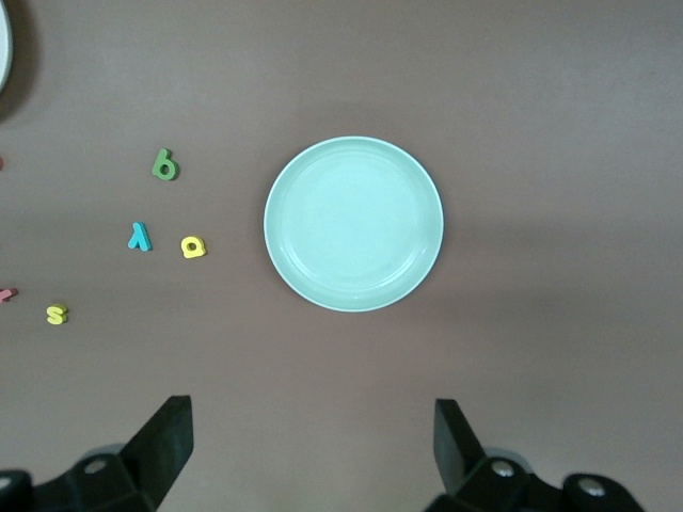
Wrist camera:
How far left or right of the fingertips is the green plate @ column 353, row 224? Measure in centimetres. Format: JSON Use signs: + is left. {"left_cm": -2.5}
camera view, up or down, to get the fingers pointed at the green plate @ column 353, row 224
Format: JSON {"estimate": "up"}
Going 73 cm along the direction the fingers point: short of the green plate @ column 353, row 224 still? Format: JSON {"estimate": false}
